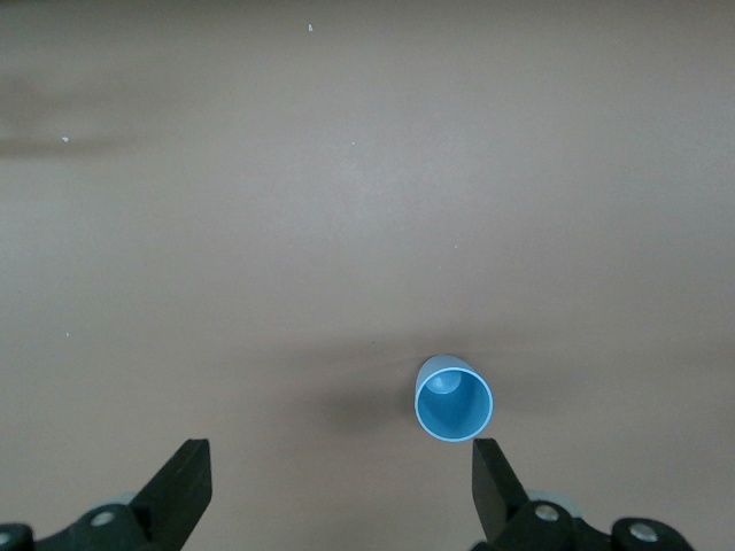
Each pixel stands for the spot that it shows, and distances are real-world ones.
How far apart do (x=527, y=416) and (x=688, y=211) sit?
0.31 m

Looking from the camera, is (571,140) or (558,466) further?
(558,466)

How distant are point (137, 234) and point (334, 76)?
30.8 cm

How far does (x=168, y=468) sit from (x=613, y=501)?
608 mm

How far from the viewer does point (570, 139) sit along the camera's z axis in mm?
517

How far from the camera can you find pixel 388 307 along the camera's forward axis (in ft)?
1.79

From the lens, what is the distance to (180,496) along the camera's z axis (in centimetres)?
12.7

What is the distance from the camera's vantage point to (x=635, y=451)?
551 millimetres

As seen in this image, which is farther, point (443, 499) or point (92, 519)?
point (443, 499)

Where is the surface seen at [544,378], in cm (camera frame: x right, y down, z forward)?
(21.4, 12.1, 54.7)

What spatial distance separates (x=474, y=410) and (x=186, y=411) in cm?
36.0

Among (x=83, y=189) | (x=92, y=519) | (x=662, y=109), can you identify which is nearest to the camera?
(x=92, y=519)

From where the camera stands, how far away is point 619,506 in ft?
1.83

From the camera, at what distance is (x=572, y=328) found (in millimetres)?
540

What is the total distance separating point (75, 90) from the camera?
531 millimetres

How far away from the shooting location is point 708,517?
1.823 ft

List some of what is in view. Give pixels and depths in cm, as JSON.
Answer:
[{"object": "blue cup", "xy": [454, 397], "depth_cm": 54.1}]

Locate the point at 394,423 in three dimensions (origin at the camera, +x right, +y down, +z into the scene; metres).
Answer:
(0.029, 0.179, 0.560)
